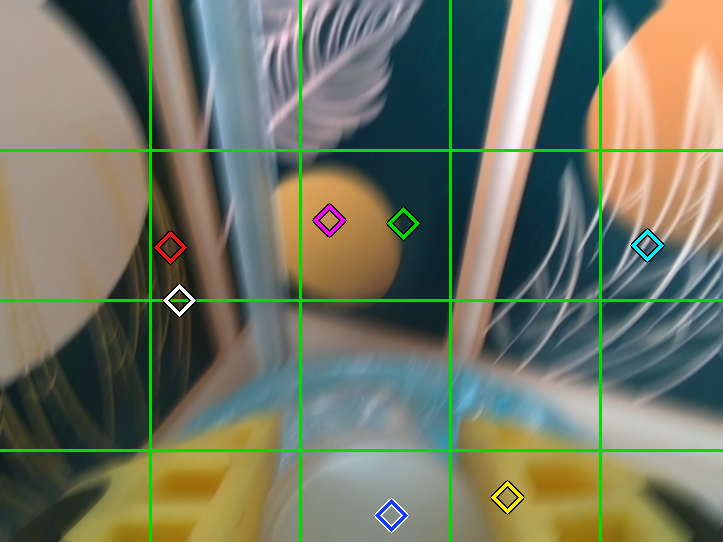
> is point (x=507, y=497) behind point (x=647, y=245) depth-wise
No
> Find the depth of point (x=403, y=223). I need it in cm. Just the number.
47.2
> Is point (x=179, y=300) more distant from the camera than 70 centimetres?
No
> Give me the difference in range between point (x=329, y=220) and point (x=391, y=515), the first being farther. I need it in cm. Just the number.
43.5
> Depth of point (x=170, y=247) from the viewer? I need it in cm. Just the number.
41.5
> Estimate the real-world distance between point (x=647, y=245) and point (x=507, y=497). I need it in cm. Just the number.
41.5
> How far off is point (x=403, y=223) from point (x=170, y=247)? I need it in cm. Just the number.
23.2
